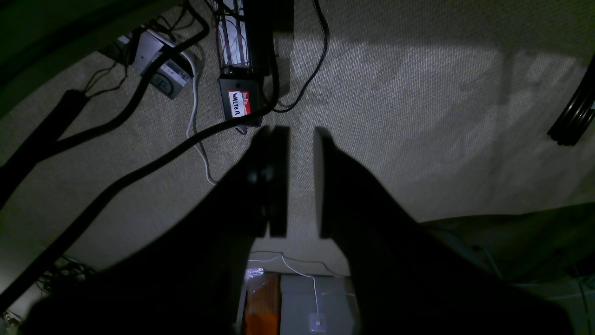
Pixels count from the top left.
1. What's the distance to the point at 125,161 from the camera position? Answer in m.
0.882 metres.
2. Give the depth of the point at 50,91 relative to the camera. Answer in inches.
The point at 50,91 sits about 28.0 inches away.
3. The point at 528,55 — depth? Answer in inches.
Around 25.1 inches.
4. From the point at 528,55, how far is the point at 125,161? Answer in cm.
~123.7 centimetres
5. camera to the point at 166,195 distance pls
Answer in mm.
It's about 1010 millimetres away.
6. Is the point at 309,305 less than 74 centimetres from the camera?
nope
